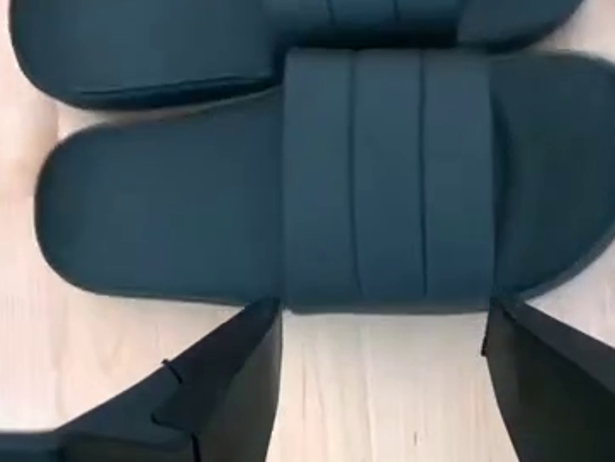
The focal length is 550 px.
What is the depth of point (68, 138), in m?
0.239
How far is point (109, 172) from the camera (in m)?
0.232
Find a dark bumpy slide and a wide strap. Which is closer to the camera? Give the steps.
Dark bumpy slide: at (162, 7), depth ~ 23.2 cm
Wide strap: at (388, 109), depth ~ 17.5 cm
Depths: 17.5 < 23.2
Closer: wide strap
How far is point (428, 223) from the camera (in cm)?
17.3
